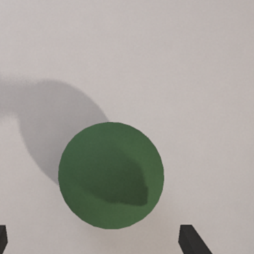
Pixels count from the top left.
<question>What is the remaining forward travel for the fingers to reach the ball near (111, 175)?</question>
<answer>2.0 centimeters</answer>
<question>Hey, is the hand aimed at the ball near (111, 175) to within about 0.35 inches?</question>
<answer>no</answer>
